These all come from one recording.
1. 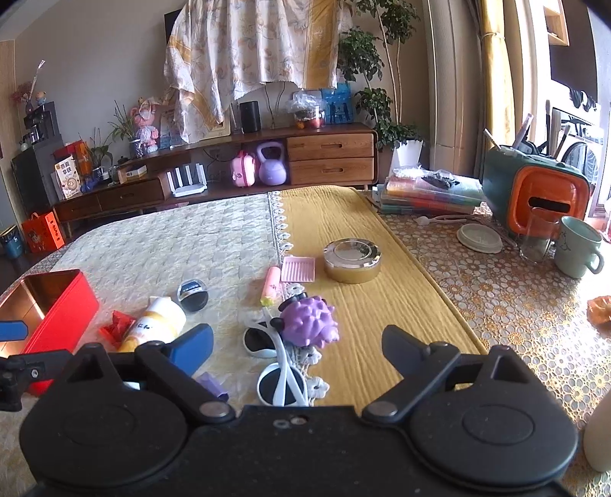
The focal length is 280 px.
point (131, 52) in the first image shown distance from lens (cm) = 136.5
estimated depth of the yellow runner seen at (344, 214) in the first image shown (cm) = 51.1
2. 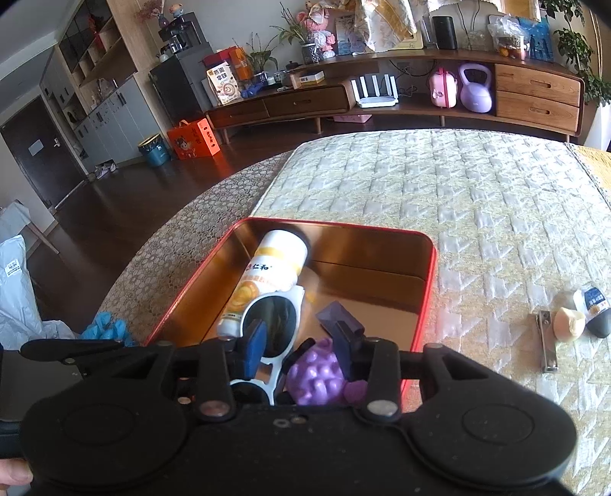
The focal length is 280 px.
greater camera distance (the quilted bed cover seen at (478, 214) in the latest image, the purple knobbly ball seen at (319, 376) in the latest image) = quilted bed cover
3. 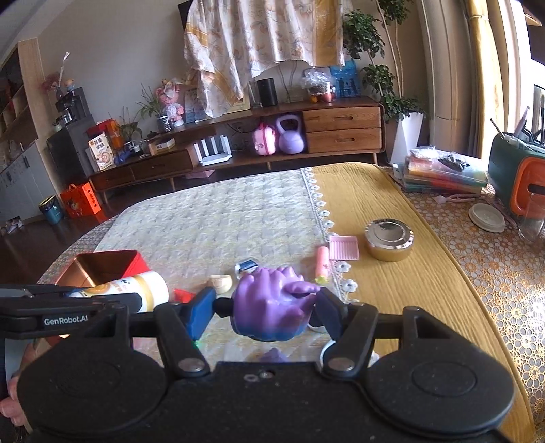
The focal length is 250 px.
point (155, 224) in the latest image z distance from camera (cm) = 54.5
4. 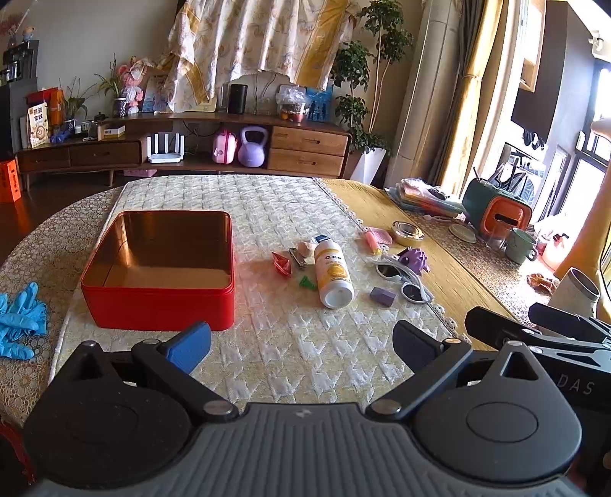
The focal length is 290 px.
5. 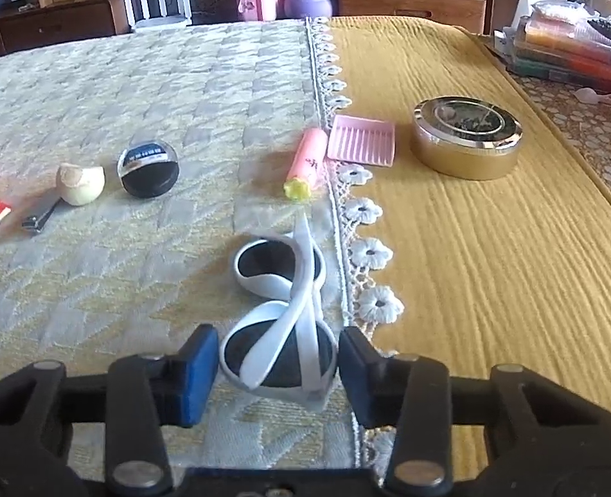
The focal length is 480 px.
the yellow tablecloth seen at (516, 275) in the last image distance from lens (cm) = 22.0
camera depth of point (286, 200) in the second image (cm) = 38.5
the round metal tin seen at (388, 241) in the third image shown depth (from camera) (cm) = 32.7
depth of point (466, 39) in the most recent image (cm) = 47.8
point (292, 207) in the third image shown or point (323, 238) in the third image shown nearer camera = point (323, 238) in the third image shown
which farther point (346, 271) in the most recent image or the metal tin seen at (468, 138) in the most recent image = metal tin seen at (468, 138) in the most recent image
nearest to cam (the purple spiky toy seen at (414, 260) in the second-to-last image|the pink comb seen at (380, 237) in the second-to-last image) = purple spiky toy
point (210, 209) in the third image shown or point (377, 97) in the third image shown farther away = point (377, 97) in the third image shown
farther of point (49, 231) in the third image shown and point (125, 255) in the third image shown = point (49, 231) in the third image shown
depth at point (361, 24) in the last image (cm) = 52.7
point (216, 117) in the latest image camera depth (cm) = 35.3
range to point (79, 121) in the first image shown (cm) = 161.4
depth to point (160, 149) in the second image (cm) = 236.9
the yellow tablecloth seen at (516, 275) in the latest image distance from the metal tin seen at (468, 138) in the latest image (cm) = 9.7
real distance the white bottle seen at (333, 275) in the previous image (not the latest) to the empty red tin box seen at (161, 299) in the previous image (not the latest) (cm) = 21.3
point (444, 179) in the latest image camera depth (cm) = 28.2
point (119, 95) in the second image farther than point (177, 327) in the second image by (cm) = 192.9
